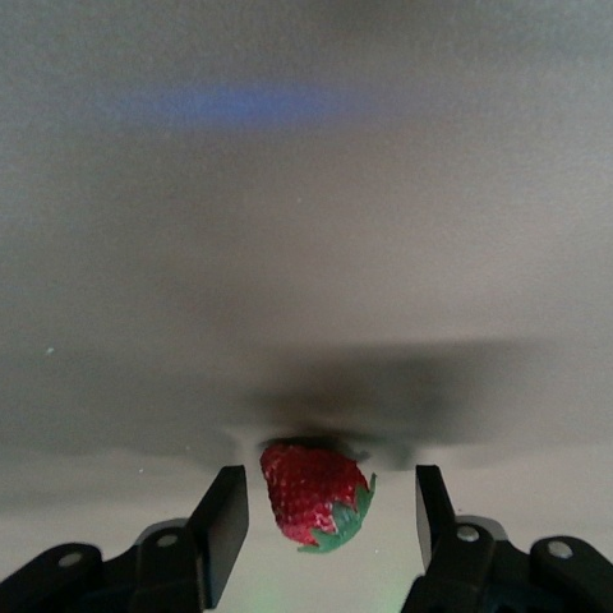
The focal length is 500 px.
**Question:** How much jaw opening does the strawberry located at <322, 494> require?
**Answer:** Around 3.1cm across.

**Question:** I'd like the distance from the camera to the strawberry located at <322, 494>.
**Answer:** Approximately 14.7cm.

